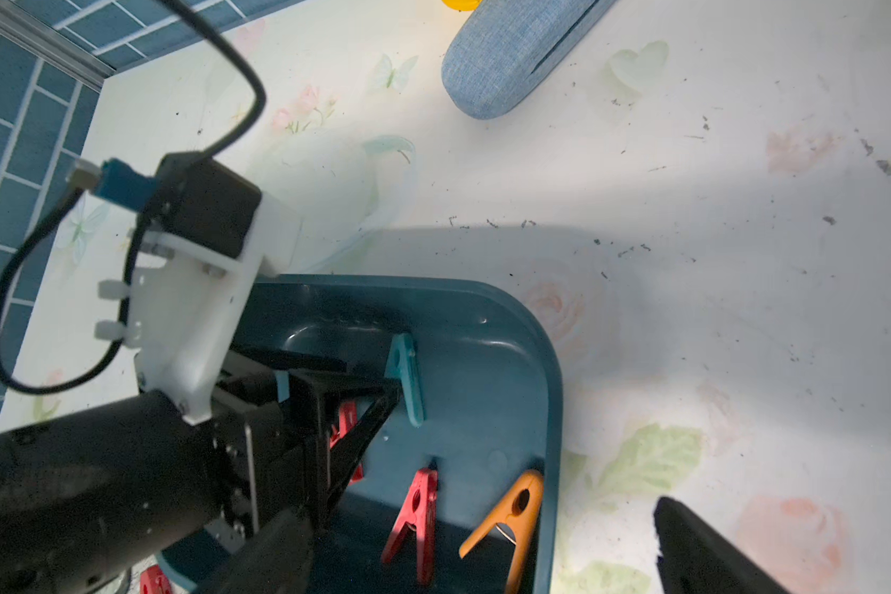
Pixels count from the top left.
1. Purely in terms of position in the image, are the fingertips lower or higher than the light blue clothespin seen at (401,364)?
lower
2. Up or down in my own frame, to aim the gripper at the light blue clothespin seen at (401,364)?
down
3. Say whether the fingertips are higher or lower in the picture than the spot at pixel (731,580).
higher
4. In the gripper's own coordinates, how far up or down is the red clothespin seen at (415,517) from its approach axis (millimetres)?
103 millimetres down
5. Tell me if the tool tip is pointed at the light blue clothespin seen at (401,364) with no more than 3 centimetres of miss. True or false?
false
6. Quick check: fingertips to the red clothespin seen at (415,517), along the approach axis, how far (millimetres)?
~75 millimetres
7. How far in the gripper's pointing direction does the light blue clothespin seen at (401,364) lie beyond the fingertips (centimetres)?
~13.2 centimetres
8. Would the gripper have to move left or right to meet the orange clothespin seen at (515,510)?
right
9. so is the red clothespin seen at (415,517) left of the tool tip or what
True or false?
true
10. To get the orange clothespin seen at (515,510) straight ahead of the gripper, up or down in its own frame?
down
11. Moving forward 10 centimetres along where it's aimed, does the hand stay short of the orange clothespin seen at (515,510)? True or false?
false
